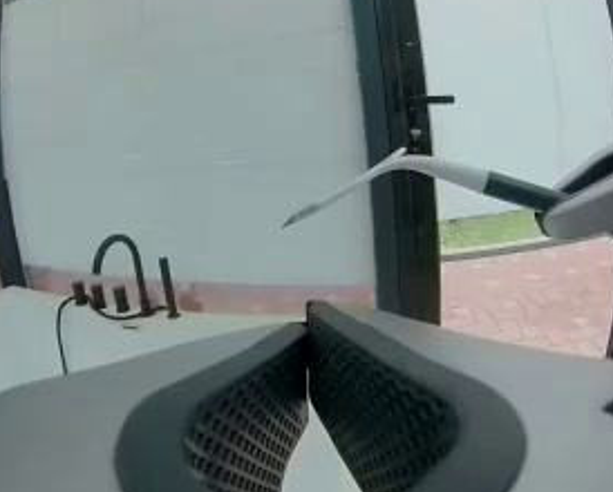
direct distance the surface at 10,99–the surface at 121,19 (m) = 0.712
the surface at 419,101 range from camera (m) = 0.830
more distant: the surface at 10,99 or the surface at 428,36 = surface at 10,99
